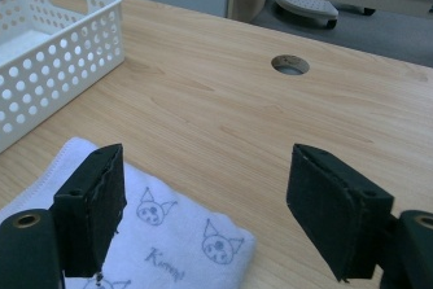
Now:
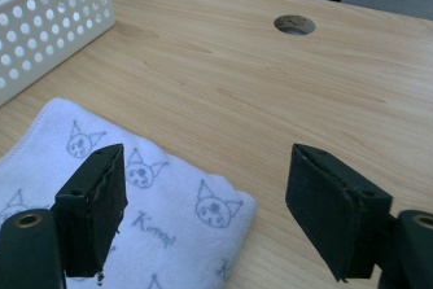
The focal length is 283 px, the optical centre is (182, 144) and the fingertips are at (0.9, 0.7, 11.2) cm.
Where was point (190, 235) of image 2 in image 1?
[197, 270]
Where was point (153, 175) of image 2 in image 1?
[164, 213]
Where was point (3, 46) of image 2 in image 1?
[25, 86]
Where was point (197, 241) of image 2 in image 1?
[204, 276]
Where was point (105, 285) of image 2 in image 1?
out of view
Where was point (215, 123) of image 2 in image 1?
[218, 160]
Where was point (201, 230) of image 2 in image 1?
[207, 265]
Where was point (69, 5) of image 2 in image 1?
[85, 47]
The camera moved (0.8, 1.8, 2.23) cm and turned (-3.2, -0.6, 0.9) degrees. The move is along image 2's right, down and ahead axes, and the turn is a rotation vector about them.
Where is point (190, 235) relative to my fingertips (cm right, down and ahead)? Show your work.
Match in image 1: (197, 270)
Lens distortion: small, but the parallax is too slight for a reliable depth
Depth ≈ 15.4 cm
Right of the camera = (x - centre x) · depth / focal length = (190 - 182) · 15.4 / 283 = 0.4 cm
Down from the camera = (y - centre y) · depth / focal length = (235 - 144) · 15.4 / 283 = 5.0 cm
Offset = (right, down, depth) - fingertips = (0.4, 5.0, 15.4) - (0.9, 0.7, 11.2) = (-0.5, 4.3, 4.2) cm
Between the fingers? no
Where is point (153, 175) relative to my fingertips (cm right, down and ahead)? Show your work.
Match in image 1: (164, 213)
Lens distortion: small
Without the rotation = (164, 213) rotated by (3.2, 0.6, -0.9) degrees = (168, 197)
Shift in y = 197 - 175 = 22 px
Pixels from centre = 197 - 144 = 53 px
Depth = (focal length · move down - pixels from centre · move ahead) / shift = (283 · 1.8 - 53 · 2.23) / 22 = (509.4 - 118.19) / 22 = 391.21 / 22 = 17.8 cm
Right of the camera = (x - centre x) · depth / focal length = (153 - 182) · 17.8 / 283 = -1.8 cm
Down from the camera = (y - centre y) · depth / focal length = (175 - 144) · 17.8 / 283 = 1.9 cm
Offset = (right, down, depth) - fingertips = (-1.8, 1.9, 17.8) - (0.9, 0.7, 11.2) = (-2.7, 1.2, 6.6) cm
Between the fingers? no
